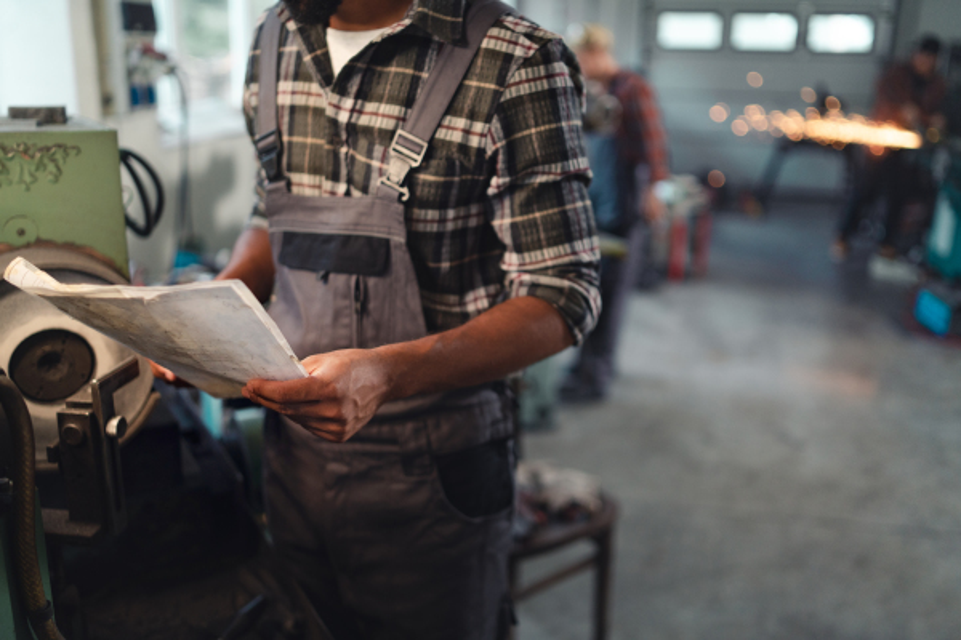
Which of the machine lever at (92, 461) and the overall strap at (268, 98) is the camera farther from?
A. the overall strap
B. the machine lever
Answer: A
What distance is the shirt sleeve at (545, 188) from the camera at?
A. 0.32 metres
B. 1.55 metres
C. 0.54 metres
D. 0.92 metres
Answer: B
How far is the machine lever at (92, 461) away from the overall strap at (268, 98)?
A. 0.19 metres
B. 0.27 metres
C. 0.39 metres
D. 0.55 metres
Answer: D
Range to the strap buckle at (404, 162)?
A. 1.54 metres
B. 0.80 metres
Answer: A
At what distance from the camera does point (314, 532) appear?
A. 3.60 metres
B. 1.65 metres
Answer: B
